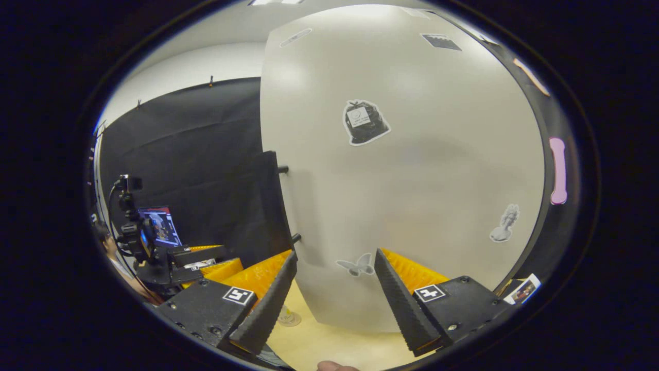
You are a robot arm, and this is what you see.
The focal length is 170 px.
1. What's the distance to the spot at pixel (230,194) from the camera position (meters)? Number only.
0.742
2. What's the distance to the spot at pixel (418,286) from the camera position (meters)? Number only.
0.078
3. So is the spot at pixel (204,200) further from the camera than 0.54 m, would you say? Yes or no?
Yes
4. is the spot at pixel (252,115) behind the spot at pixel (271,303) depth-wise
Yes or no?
Yes
